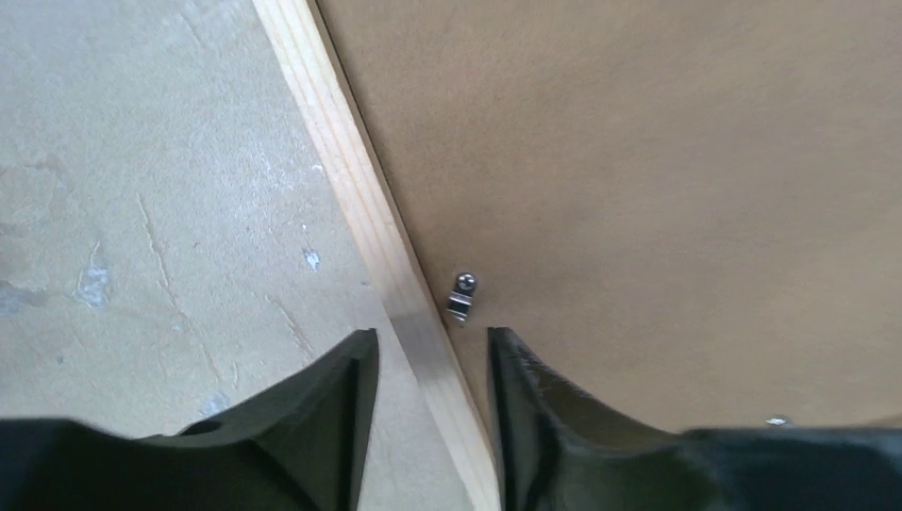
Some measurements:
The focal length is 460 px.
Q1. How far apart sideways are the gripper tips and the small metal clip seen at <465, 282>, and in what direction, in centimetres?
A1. 1.0 to the right

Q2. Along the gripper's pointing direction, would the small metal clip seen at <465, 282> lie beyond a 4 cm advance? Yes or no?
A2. No

